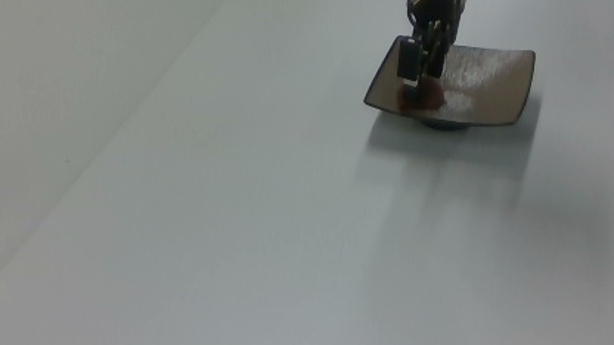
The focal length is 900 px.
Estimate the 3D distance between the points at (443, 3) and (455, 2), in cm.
1.6
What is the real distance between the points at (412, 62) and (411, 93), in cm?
6.4
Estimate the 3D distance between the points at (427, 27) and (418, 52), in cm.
3.6
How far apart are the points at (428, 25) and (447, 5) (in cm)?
3.7
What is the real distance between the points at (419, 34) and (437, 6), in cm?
4.3
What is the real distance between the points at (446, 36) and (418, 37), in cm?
7.2
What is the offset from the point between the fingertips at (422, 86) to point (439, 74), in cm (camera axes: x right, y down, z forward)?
2.6, -1.8, 1.3
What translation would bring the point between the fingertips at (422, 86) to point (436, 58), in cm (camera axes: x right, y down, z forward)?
1.9, -4.0, 0.2
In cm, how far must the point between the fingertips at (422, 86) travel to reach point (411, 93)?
4.7
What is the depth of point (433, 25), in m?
1.175
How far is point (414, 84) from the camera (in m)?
1.215
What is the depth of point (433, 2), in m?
1.144
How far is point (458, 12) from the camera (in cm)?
116.0
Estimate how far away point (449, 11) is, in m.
1.151
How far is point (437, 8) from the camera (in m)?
1.148
